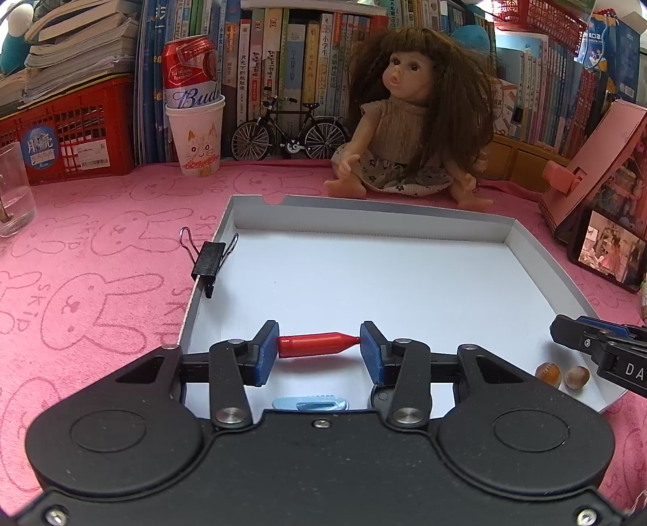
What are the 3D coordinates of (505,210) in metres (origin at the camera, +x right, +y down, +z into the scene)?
(0.279, -0.067, 0.393)

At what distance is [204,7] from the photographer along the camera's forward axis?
288mm

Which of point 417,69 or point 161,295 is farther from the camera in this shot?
point 417,69

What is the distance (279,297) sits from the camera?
0.208 m

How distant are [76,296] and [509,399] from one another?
27.0 centimetres

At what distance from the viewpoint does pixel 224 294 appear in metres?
0.201

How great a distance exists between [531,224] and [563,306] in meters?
0.202

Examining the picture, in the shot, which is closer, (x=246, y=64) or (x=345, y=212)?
(x=345, y=212)

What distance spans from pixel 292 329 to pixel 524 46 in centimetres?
62.4

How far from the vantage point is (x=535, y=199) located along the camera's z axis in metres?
0.435

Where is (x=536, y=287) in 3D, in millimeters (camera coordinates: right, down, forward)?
(217, 33, 248)

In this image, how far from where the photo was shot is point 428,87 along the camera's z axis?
29.8 centimetres

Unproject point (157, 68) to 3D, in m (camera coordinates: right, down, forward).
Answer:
(-0.226, -0.255, 0.311)

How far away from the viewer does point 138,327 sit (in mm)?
171

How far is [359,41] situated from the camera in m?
0.357

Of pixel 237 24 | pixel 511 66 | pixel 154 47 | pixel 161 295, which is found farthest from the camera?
pixel 511 66

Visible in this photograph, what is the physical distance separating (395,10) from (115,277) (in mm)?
509

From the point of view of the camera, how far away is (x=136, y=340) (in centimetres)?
16.3

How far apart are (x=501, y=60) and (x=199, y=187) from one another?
1.819 ft

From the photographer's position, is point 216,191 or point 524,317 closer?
point 524,317

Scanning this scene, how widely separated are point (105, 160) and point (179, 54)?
0.676ft

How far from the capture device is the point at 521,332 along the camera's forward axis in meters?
0.200

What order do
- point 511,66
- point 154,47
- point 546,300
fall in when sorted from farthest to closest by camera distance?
point 511,66 → point 154,47 → point 546,300
